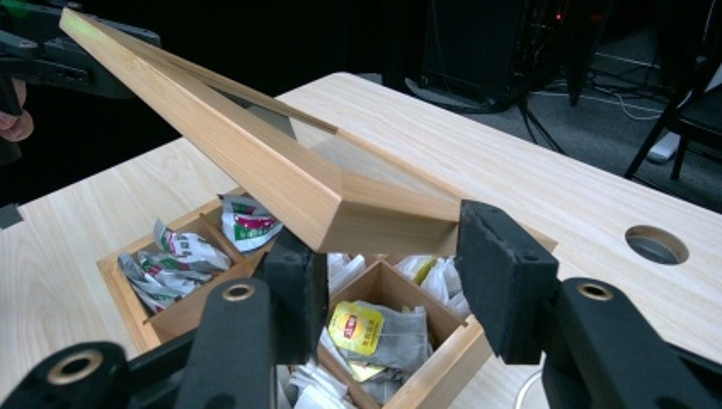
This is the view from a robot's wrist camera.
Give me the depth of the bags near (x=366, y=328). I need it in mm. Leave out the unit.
232
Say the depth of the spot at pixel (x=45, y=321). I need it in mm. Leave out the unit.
325
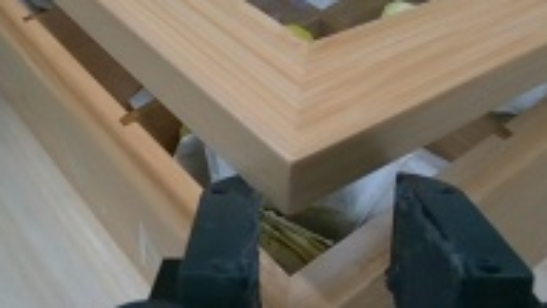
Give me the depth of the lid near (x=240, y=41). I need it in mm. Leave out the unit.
105
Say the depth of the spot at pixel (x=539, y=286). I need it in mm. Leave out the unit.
208
